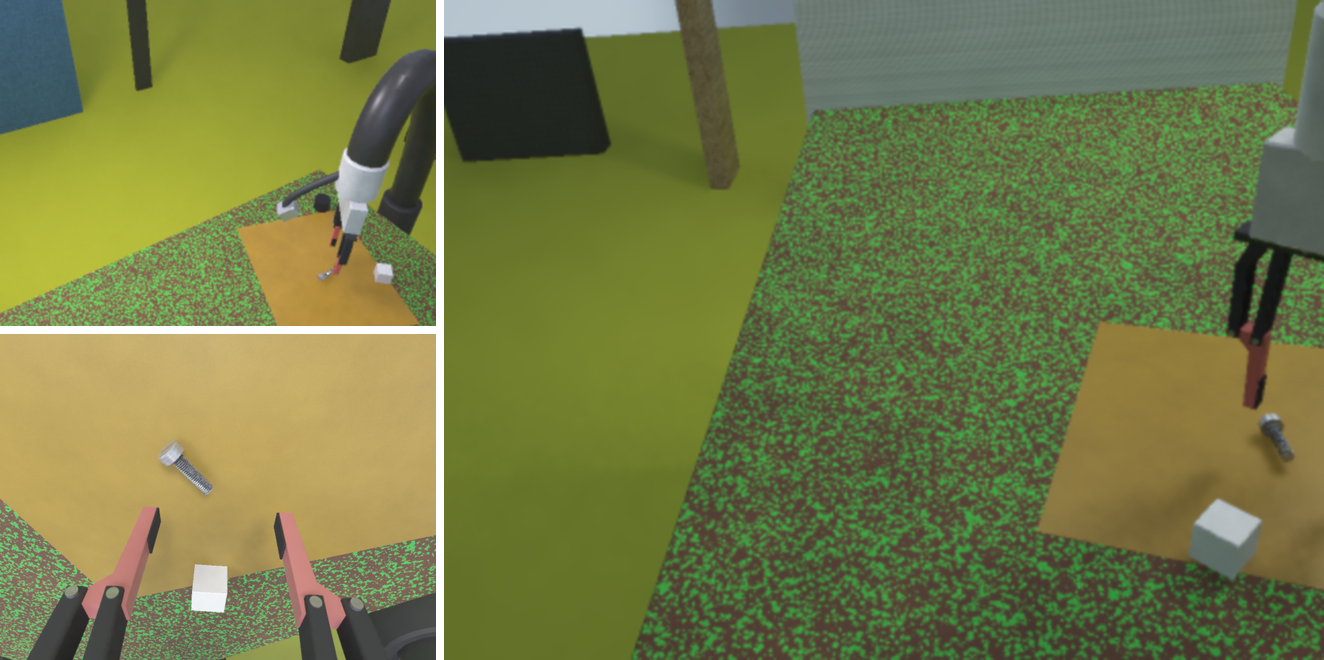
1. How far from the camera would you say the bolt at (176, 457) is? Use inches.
Its depth is about 5.8 inches.
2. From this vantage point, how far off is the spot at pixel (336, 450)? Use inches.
It's roughly 6.2 inches from the lens.
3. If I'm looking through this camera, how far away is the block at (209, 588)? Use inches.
I'd say 8.2 inches.
